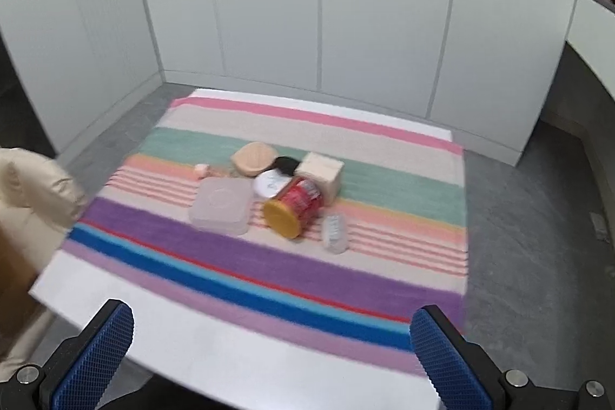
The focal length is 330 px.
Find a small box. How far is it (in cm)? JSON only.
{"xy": [323, 169], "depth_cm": 43.8}
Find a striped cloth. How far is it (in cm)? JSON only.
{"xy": [350, 303], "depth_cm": 36.6}
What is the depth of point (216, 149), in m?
0.562
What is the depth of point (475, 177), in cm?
112.0
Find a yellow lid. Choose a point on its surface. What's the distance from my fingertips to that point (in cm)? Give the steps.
Where the fingertips would meet: at (272, 301), depth ≈ 12.9 cm
Yellow lid: at (278, 216), depth ≈ 40.9 cm
Ahead = object depth − fingertip depth = 40.9 − 12.9 = 28.0 cm
Right of the fingertips ≈ 1.0 cm
Down from the fingertips ≈ -2.9 cm
Straight-line distance = √(ahead² + right² + down²) = √(28.0² + 1.0² + (-2.9)²) = 28.2 cm
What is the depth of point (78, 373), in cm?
6.7
